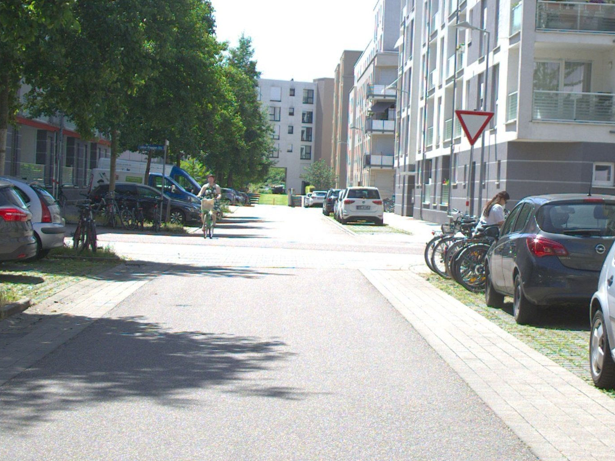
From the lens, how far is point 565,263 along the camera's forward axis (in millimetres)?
16840

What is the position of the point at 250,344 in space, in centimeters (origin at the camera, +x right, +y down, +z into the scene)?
(-53, 107, 1444)

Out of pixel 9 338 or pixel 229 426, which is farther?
pixel 9 338

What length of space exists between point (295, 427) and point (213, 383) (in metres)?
2.08

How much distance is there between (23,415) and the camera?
384 inches

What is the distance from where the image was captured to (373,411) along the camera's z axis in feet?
33.6

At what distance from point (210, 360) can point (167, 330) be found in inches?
105

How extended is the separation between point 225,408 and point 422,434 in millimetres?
1633

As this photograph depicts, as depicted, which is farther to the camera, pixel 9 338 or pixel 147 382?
pixel 9 338

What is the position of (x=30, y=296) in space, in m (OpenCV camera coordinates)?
(-3.30, 0.79, 18.26)

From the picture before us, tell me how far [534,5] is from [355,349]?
115 ft

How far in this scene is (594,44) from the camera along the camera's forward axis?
4907 cm

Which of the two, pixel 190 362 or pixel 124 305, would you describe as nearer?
pixel 190 362

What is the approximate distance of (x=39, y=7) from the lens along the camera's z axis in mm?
18293

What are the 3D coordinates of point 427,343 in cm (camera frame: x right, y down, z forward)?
(114, 107, 1461)

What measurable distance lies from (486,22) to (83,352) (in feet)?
156

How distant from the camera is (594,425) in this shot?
9.81 m

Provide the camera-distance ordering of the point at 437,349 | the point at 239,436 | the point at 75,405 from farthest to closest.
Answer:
the point at 437,349 → the point at 75,405 → the point at 239,436

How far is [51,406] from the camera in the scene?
10.3 m

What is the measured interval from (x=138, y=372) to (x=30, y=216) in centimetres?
1066

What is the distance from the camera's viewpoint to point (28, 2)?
61.1 ft

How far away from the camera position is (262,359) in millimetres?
13172

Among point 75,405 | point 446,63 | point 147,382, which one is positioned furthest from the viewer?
point 446,63
